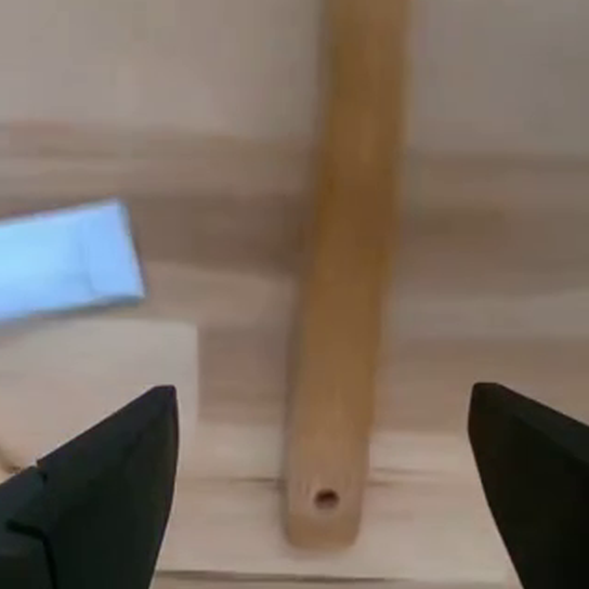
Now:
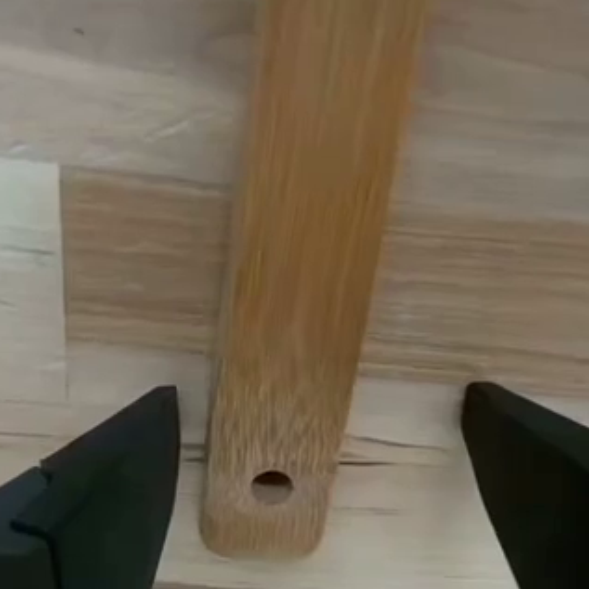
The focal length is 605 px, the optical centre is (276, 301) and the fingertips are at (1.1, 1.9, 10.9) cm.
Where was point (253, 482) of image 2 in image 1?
[314, 500]
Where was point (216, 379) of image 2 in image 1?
[289, 436]
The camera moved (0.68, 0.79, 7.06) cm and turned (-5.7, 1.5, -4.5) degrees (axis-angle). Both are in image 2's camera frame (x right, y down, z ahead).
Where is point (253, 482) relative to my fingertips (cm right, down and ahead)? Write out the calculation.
Match in image 1: (314, 500)
Lens distortion: small
With the camera's turn undone = (314, 500) rotated by (5.7, -1.5, 4.5) degrees = (284, 437)
Shift in y = 437 - 482 = -45 px
Pixels from centre = 437 - 301 = 136 px
Depth = (focal length · move down - pixels from centre · move ahead) / shift = (605 · 0.79 - 136 · 7.06) / (-45) = (477.95 - 960.16) / (-45) = -482.21 / (-45) = 10.7 cm
Right of the camera = (x - centre x) · depth / focal length = (253 - 276) · 10.7 / 605 = -0.4 cm
Down from the camera = (y - centre y) · depth / focal length = (482 - 301) · 10.7 / 605 = 3.2 cm
From the fingertips = (right, down, depth) - fingertips = (-0.4, 3.2, 10.7) - (1.1, 1.9, 10.9) = (-1.5, 1.3, -0.2) cm
Between the fingers? maybe
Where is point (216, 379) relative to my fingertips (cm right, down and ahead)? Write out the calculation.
Match in image 1: (289, 436)
Lens distortion: small
With the camera's turn undone = (289, 436) rotated by (5.7, -1.5, 4.5) degrees = (265, 374)
Shift in x = 265 - 216 = 49 px
Pixels from centre = 265 - 276 = -11 px
Depth = (focal length · move right - pixels from centre · move ahead) / shift = (605 · 0.68 - (-11) · 7.06) / 49 = (411.4 - (-77.66)) / 49 = 489.06 / 49 = 10.0 cm
Right of the camera = (x - centre x) · depth / focal length = (216 - 276) · 10.0 / 605 = -1.0 cm
Down from the camera = (y - centre y) · depth / focal length = (379 - 301) · 10.0 / 605 = 1.3 cm
From the fingertips = (right, down, depth) - fingertips = (-1.0, 1.3, 10.0) - (1.1, 1.9, 10.9) = (-2.1, -0.6, -0.9) cm
Between the fingers? maybe
